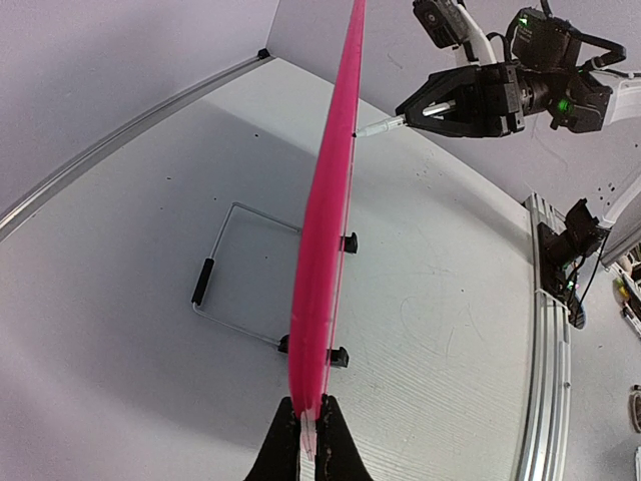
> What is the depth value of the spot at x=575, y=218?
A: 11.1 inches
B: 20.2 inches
B
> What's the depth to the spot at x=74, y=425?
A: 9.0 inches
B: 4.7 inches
A
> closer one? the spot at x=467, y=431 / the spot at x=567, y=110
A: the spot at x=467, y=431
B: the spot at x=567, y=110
B
